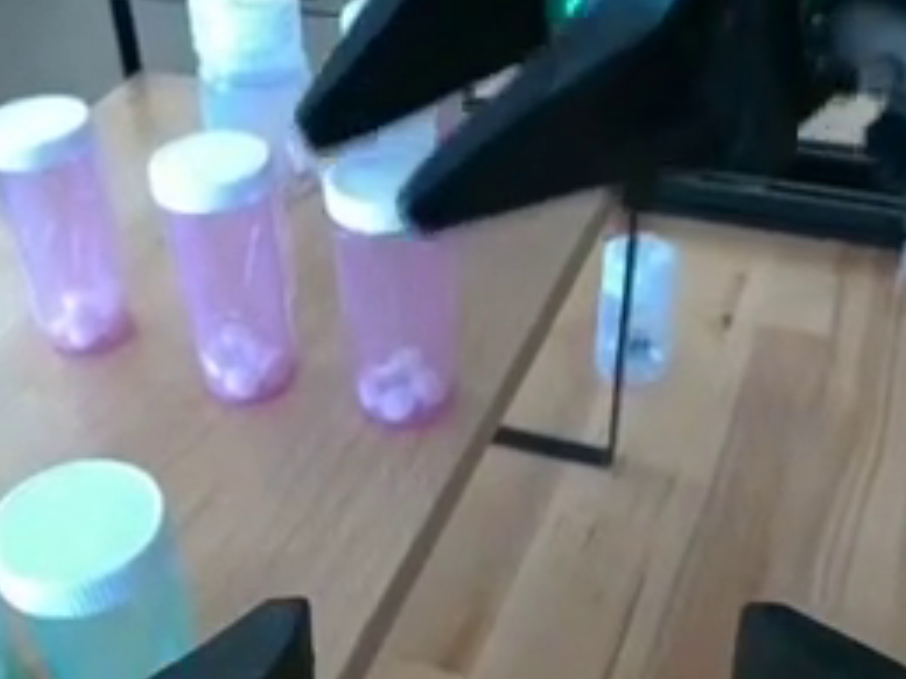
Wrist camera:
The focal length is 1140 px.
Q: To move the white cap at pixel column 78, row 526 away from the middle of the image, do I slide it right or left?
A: left
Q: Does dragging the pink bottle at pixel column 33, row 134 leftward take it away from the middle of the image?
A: yes
